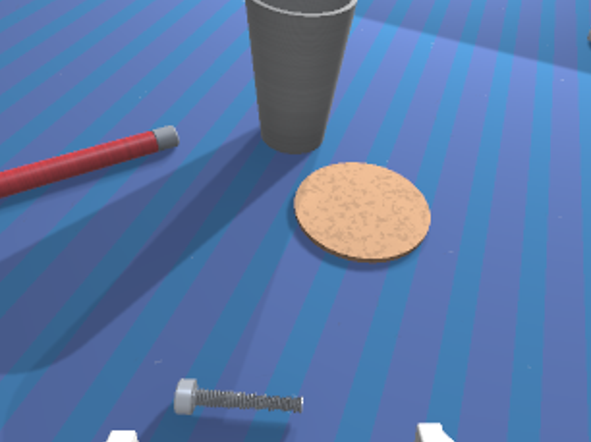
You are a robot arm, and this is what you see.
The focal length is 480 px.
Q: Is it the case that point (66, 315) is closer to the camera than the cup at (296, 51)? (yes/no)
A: yes
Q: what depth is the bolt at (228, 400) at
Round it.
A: ~21 cm
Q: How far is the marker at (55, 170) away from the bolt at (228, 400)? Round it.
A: ~18 cm
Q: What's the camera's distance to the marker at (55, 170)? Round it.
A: ~30 cm
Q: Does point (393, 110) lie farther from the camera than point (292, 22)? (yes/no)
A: yes
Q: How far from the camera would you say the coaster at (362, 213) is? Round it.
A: ~30 cm
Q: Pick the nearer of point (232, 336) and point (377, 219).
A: point (232, 336)
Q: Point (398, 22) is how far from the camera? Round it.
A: ~50 cm
